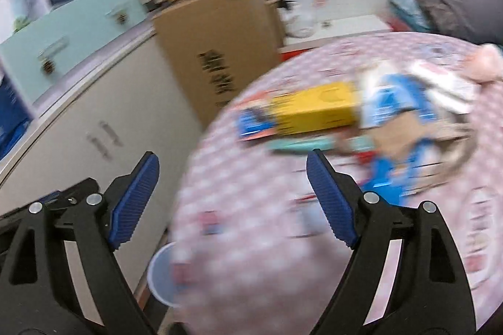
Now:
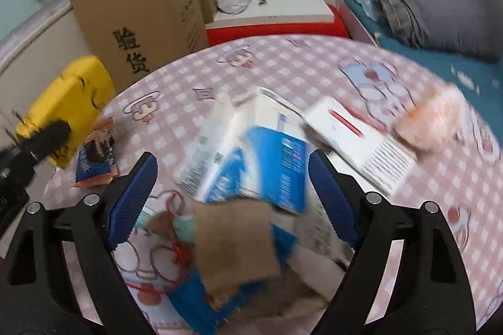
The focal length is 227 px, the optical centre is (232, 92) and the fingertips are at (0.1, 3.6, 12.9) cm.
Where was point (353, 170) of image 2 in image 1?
[446, 94]
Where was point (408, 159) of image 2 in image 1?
[475, 86]
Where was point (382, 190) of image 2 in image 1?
[465, 100]
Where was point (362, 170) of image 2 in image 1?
[451, 91]
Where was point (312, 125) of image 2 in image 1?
[415, 73]
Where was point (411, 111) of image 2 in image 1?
[468, 59]
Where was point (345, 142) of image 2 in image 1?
[437, 79]
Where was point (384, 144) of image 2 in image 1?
[458, 77]
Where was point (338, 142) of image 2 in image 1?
[433, 79]
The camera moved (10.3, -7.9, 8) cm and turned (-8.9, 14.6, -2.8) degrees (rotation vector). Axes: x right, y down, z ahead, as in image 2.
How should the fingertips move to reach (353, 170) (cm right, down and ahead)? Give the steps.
Match in image 1: (446, 94)
Lens distortion: large, but it has little effect on this depth
Corrected for the turn = (446, 94) rotated by (8.9, -14.6, 2.8) degrees = (358, 69)
Disparity in y = 69 − 170 = -101 px
Pixels from centre = 69 − 92 = -23 px
Depth = (focal length × move down − pixels from centre × move ahead) ÷ disparity = (227 × (-7.9) − (-23) × 8) ÷ (-101) = (-1793.3 − (-184)) ÷ (-101) = -1609.3 ÷ (-101) = 15.9 cm
Right of the camera ≈ 9.9 cm
Down from the camera ≈ 6.4 cm
From the fingertips = (right, down, depth) − fingertips = (9.9, 6.4, 15.9) − (0.1, 3.6, 12.9) = (9.8, 2.8, 3.0) cm
Is that point where the fingertips would close? no
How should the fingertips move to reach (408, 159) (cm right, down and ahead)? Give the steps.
Match in image 1: (475, 86)
Lens distortion: too large to triangulate
Depth by eye ≈ 13.4 cm
Right of the camera ≈ 14.1 cm
Down from the camera ≈ 5.4 cm
From the fingertips = (right, down, depth) − fingertips = (14.1, 5.4, 13.4) − (0.1, 3.6, 12.9) = (14.0, 1.8, 0.5) cm
Is that point where the fingertips would close? no
